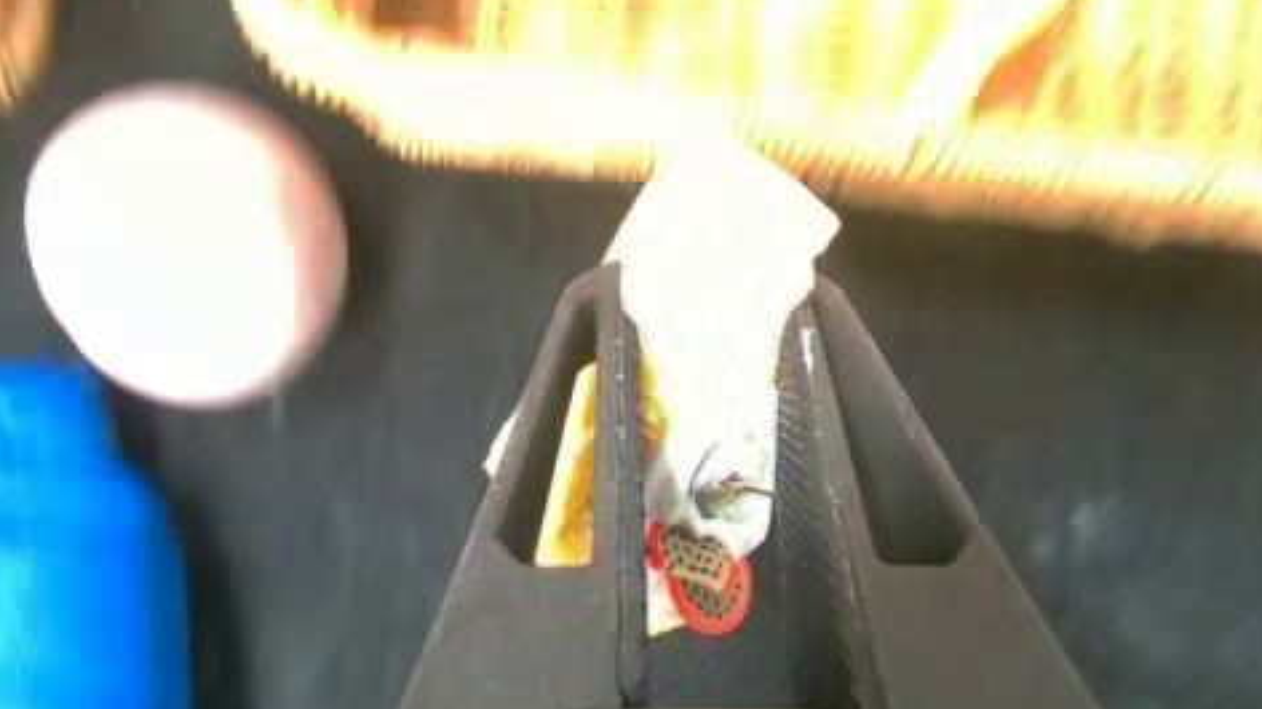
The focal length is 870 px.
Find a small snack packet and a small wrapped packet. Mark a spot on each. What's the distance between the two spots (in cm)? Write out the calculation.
Small snack packet: pixel (701, 309), depth ≈ 11.4 cm
Small wrapped packet: pixel (701, 375), depth ≈ 11.6 cm
Gap across the image ≈ 0.9 cm
Depth gap = 11.6 - 11.4 = 0.2 cm
Distance = √(gap across the image² + depth gap²) = √(0.9² + 0.2²) = 0.9 cm
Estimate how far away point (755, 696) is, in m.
0.238
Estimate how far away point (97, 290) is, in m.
0.196
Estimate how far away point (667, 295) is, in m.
0.115
